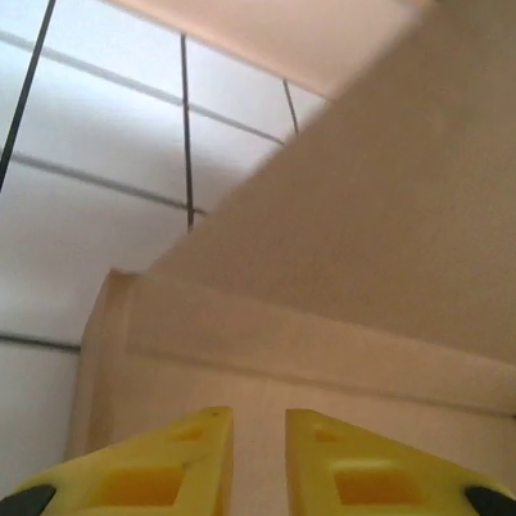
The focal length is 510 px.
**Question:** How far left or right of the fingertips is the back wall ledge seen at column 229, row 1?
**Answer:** For the back wall ledge seen at column 229, row 1: 0.9 in to the left.

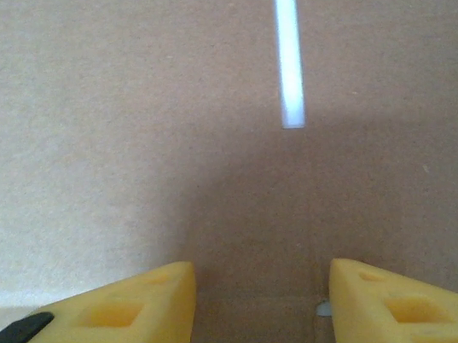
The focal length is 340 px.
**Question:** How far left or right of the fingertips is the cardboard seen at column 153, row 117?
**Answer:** For the cardboard seen at column 153, row 117: 1.4 in to the left.

